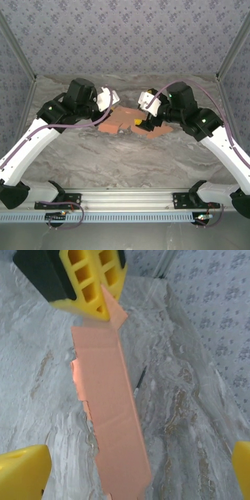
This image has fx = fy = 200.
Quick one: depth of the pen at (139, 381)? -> 521 mm.
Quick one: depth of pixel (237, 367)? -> 599 mm.
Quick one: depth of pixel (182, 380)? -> 572 mm.
